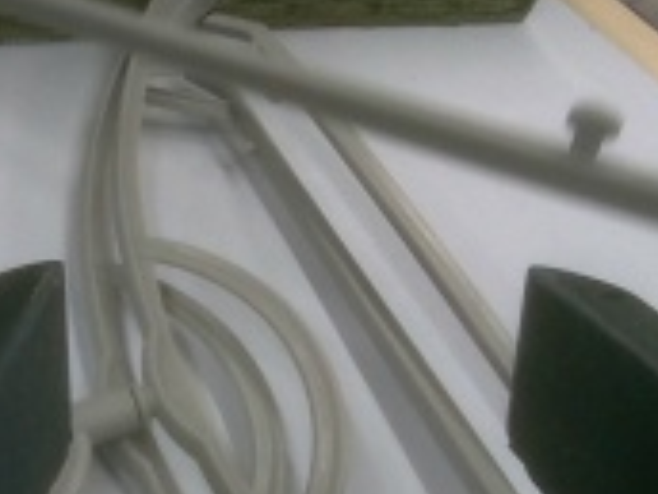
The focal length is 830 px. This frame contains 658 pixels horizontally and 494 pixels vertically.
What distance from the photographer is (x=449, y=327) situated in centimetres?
31.5

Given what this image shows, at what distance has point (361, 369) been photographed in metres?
0.287

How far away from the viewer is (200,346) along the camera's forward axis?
27.3 centimetres

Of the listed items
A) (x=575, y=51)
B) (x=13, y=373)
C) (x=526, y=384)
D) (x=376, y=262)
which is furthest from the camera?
(x=575, y=51)

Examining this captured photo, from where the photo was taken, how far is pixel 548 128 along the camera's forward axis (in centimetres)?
43.9

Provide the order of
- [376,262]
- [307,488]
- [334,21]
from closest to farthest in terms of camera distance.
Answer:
[307,488]
[376,262]
[334,21]

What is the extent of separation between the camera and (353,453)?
0.861ft

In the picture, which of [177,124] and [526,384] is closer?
[526,384]

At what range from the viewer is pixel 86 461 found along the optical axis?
0.708 feet

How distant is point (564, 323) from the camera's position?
0.093 m

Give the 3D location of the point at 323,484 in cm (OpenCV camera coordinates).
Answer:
(-0.2, 7.0, 24.7)

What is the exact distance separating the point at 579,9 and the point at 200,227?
373mm

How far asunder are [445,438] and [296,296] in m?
0.072

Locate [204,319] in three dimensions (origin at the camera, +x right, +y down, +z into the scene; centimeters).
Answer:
(-4.2, 2.4, 27.5)

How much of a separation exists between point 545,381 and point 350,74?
345mm

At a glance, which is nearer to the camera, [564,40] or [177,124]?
[177,124]

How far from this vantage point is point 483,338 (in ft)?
1.018

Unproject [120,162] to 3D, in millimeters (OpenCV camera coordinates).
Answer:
(-79, -32, 309)

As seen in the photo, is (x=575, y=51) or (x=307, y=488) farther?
(x=575, y=51)

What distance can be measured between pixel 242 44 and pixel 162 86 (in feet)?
0.134

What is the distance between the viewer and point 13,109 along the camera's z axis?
333 millimetres

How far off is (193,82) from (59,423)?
0.987ft

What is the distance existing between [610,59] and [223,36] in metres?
0.243
